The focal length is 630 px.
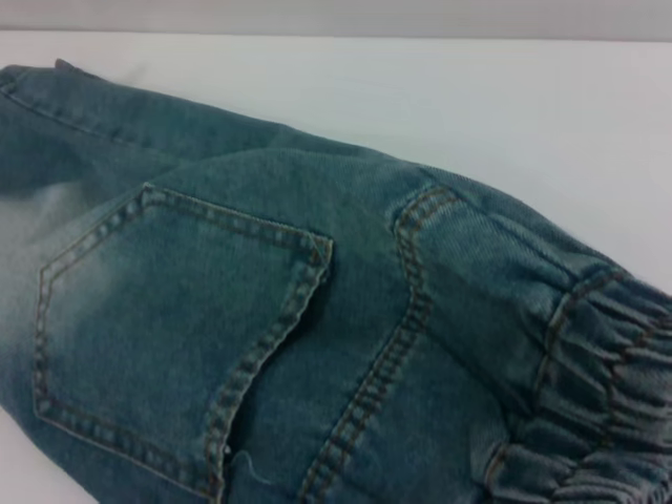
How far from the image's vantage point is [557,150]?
0.29 metres

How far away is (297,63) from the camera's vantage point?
39.1 centimetres

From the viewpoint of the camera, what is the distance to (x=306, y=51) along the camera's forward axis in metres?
0.39

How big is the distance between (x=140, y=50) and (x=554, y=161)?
0.32 m

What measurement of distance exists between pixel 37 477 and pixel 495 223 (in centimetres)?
22.9

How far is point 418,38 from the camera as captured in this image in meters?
0.36

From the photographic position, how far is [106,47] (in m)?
0.48

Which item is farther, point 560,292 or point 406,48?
point 406,48

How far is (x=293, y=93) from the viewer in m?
0.38

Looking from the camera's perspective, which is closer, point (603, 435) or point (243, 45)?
point (603, 435)

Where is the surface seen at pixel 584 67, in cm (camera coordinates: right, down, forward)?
(11.6, -9.0, 30.9)

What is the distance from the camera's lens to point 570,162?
0.927 ft

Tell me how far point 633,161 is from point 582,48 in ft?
0.25

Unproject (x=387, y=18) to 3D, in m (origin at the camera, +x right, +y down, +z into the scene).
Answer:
(0.025, -0.133, 0.361)

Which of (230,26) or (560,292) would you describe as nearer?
(560,292)

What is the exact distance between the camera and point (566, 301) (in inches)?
7.51

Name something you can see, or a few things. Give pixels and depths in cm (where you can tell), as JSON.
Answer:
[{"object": "waist", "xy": [599, 389], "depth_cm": 18.2}, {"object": "shorts", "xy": [264, 314]}]

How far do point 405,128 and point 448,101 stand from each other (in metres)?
0.03
